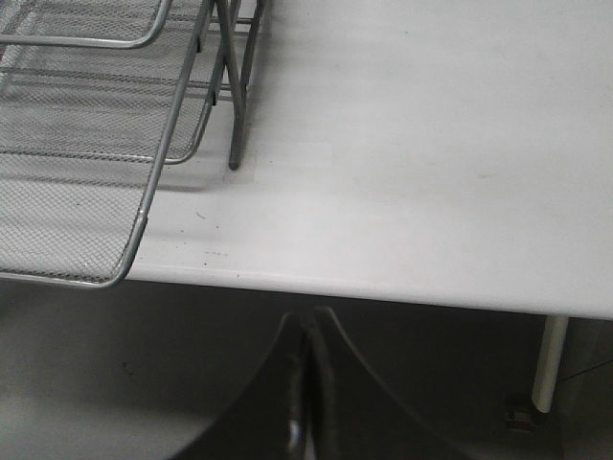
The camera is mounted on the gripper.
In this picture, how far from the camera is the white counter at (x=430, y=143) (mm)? 458
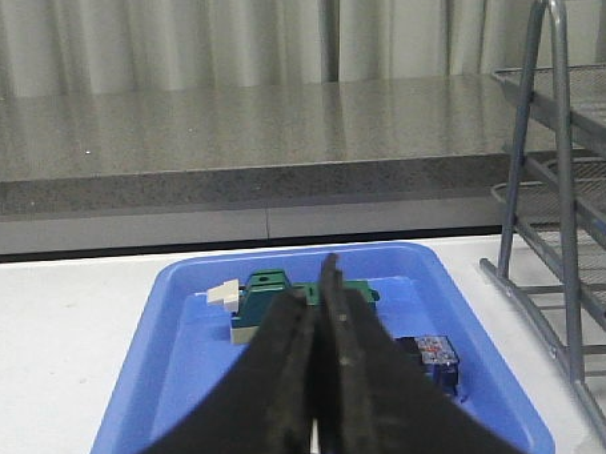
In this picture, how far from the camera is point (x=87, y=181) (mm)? 700
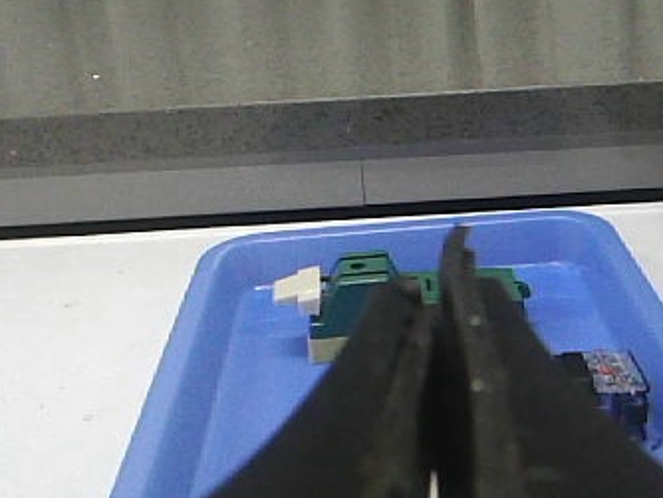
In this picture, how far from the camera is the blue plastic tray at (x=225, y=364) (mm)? 557
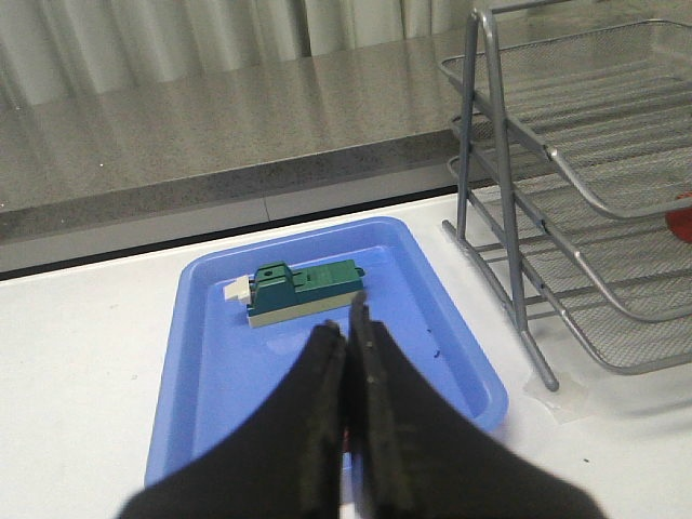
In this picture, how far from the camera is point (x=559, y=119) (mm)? 485
